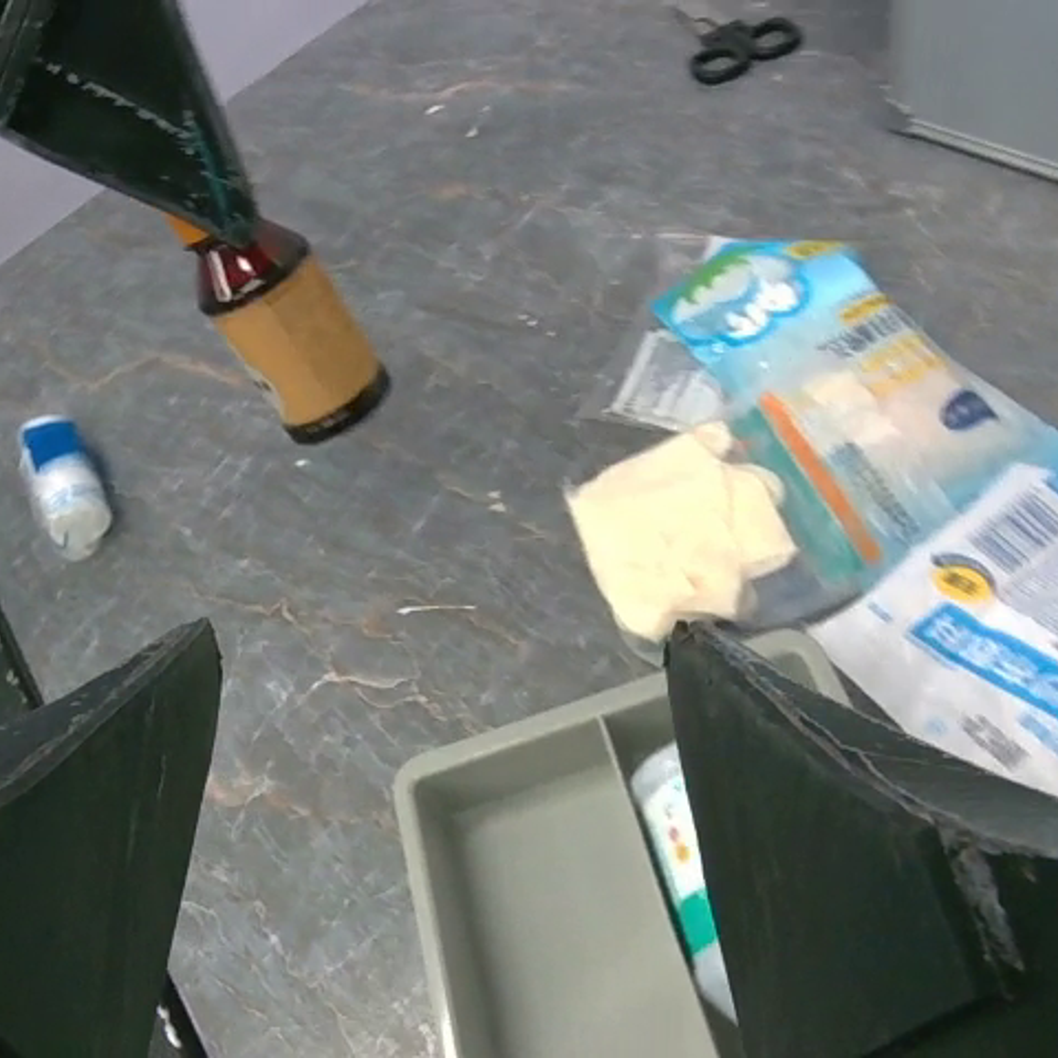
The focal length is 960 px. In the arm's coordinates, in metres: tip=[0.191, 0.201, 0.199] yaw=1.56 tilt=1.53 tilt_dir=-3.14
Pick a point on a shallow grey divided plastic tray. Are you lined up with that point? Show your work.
Shallow grey divided plastic tray: pixel (556, 968)
Going straight down, the gripper lands at: (638, 934)
Gap right in the image: about -0.027 m
Gap up in the image: about -0.008 m
Image right, in the arm's axes = (cos(yaw), sin(yaw)) = (cos(1.56), sin(1.56)) = (0.011, 1.000)
Image up, in the arm's axes = (-sin(yaw), cos(yaw)) = (-1.000, 0.011)
Move = gap right * image right + gap up * image up = -0.027 * (0.011, 1.000) + (-0.008) * (-1.000, 0.011) = (0.008, -0.027) m
New position = tip + move = (0.191, 0.201) + (0.008, -0.027) = (0.199, 0.174) m
Distance to move = sqrt(0.008^2 + (-0.027)^2) = 0.028 m
Lined up (within 0.02 m)? 0.028 >= 0.02, so no
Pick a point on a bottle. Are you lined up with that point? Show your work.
Bottle: pixel (272, 303)
Going straight down, the gripper lands at: (638, 934)
Gap right in the image: about -0.082 m
Gap up in the image: about 0.178 m
Image right, in the arm's axes = (cos(yaw), sin(yaw)) = (cos(1.56), sin(1.56)) = (0.011, 1.000)
Image up, in the arm's axes = (-sin(yaw), cos(yaw)) = (-1.000, 0.011)
Move = gap right * image right + gap up * image up = -0.082 * (0.011, 1.000) + 0.178 * (-1.000, 0.011) = (-0.179, -0.080) m
New position = tip + move = (0.191, 0.201) + (-0.179, -0.080) = (0.012, 0.121) m
Distance to move = sqrt((-0.179)^2 + (-0.080)^2) = 0.196 m
Lined up (within 0.02 m)? 0.196 >= 0.02, so no
